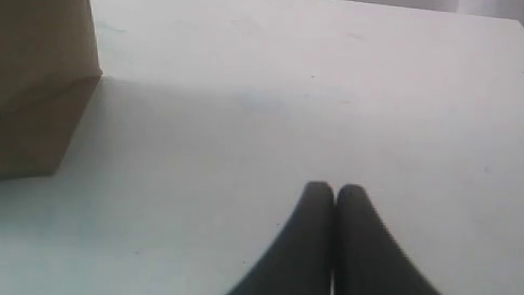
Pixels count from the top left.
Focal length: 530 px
Q1. How far forward is the brown paper bag at x=46, y=72, measured from the fingertips along where the gripper points?
A1. Looking down the gripper's axis, the fingertips are behind the brown paper bag at x=46, y=72 by 245 mm.

Q2. From the wrist camera, does the brown paper bag at x=46, y=72 show up left or right of the gripper?
A2. The brown paper bag at x=46, y=72 is positioned to the gripper's left.

